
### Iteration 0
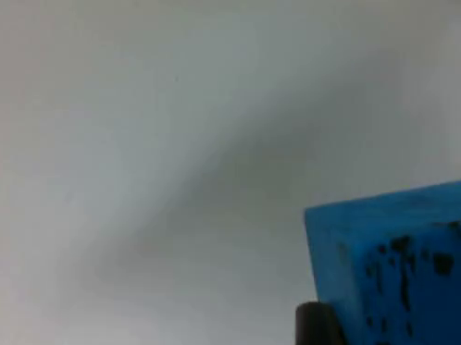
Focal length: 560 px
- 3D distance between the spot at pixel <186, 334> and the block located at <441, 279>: 8.8 centimeters
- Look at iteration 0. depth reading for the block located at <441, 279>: 8.3 centimeters
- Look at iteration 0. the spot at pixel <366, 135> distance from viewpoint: 15.5 centimeters

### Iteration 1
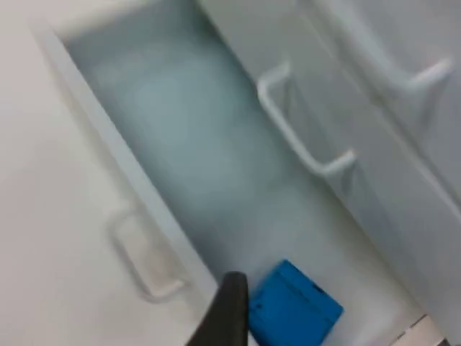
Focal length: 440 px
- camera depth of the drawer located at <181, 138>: 37.6 centimeters
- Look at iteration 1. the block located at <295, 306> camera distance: 29.4 centimeters
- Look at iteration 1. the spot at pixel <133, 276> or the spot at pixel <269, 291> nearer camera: the spot at pixel <269, 291>
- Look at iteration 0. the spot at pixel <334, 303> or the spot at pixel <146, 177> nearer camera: the spot at pixel <334, 303>
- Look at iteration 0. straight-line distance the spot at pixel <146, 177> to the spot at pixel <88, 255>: 2.6 centimeters
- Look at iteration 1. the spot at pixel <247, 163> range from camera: 37.9 centimeters
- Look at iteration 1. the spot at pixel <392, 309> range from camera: 34.5 centimeters
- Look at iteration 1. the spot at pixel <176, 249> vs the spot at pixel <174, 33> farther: the spot at pixel <174, 33>
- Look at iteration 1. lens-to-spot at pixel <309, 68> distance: 25.1 centimeters
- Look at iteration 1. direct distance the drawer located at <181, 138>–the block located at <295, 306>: 17.0 centimeters
